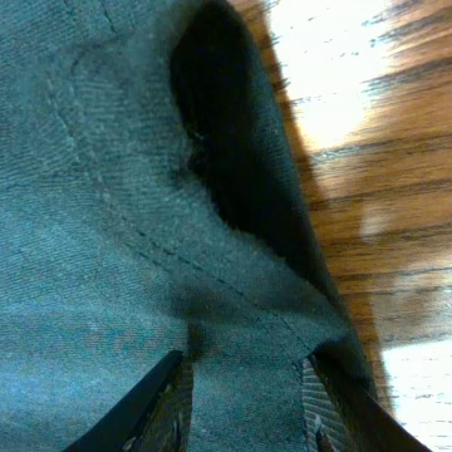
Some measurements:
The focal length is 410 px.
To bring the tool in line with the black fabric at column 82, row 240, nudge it left.
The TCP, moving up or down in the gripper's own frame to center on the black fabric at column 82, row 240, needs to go 3.1 cm up.
